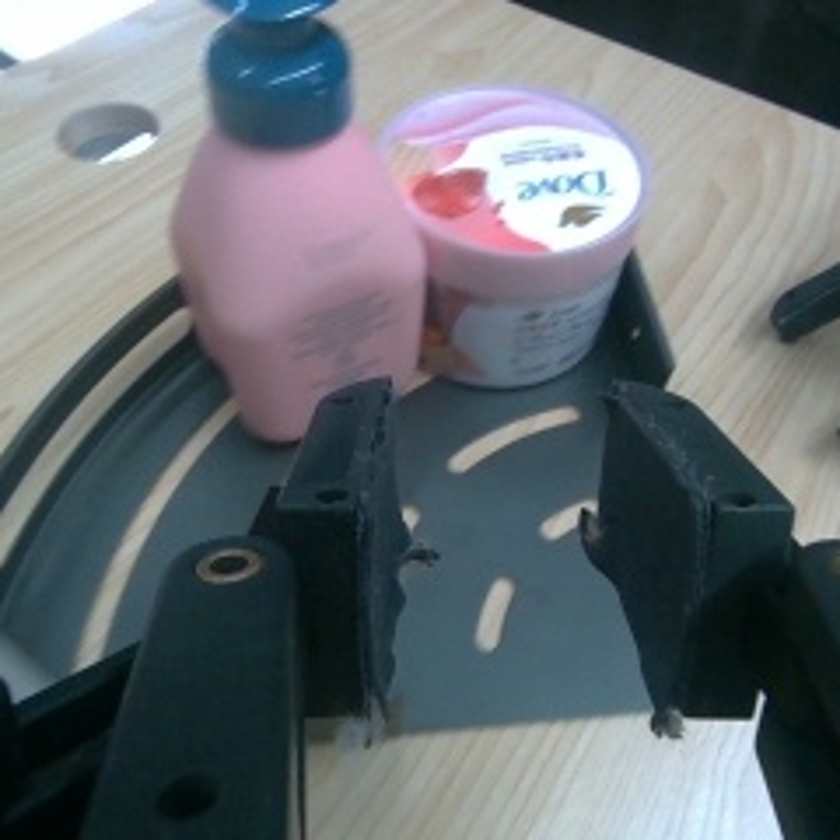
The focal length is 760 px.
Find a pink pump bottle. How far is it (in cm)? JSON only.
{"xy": [299, 253], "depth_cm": 20.9}
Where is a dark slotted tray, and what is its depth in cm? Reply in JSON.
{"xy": [159, 477], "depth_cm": 26.6}
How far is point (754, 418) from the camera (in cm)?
29.7
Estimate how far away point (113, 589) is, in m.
0.241
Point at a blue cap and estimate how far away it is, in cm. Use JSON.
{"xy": [278, 54], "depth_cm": 18.4}
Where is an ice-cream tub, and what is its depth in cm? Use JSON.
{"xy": [519, 173], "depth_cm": 26.1}
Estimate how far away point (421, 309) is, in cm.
25.6
